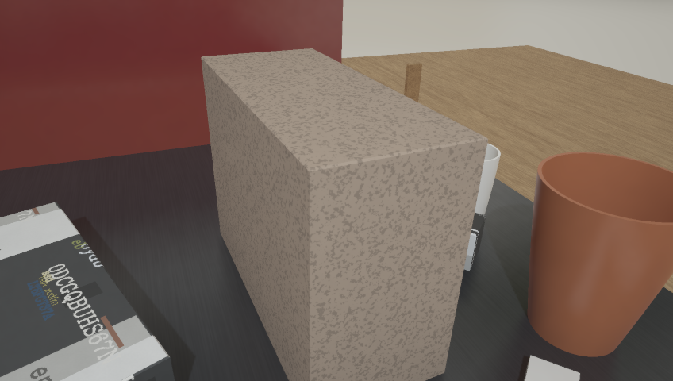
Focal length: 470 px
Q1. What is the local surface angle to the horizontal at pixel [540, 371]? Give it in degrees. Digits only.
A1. 0

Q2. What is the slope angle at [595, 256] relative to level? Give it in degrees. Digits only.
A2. 83

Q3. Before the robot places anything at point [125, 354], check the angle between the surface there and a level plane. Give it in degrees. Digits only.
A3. 0

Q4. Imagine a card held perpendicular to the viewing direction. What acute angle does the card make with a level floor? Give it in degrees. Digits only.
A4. 62

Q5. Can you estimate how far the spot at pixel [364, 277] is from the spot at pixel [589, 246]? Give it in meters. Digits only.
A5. 0.11

